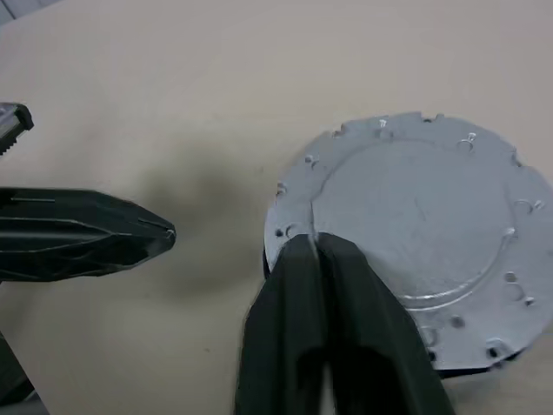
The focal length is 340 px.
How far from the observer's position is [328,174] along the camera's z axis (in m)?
0.115

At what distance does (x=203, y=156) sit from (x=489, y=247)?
0.556ft

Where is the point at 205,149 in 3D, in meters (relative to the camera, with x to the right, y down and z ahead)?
(-0.046, -0.038, 0.224)

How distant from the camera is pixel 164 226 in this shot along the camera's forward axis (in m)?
0.124

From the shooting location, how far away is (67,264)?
0.116 m

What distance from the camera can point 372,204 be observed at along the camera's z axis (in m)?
0.107

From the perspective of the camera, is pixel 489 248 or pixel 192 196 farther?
pixel 192 196

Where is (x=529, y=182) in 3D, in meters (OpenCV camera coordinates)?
(0.074, -0.007, 0.101)

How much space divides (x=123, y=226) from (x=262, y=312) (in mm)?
71

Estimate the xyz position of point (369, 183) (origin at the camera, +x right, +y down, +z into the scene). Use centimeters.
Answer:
(3.0, -0.8, 11.1)

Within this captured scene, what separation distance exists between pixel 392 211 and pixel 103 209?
0.095m

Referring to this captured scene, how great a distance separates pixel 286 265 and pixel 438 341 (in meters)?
0.042

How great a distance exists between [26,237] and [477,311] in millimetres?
135

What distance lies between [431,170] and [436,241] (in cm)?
2.4

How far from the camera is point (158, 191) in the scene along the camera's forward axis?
208 millimetres

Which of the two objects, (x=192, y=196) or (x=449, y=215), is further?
(x=192, y=196)

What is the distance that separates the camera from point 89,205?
0.118 meters

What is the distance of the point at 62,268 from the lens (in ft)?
0.382

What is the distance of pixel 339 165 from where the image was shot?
0.116 m

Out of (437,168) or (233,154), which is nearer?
(437,168)

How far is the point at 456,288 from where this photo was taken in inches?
3.52
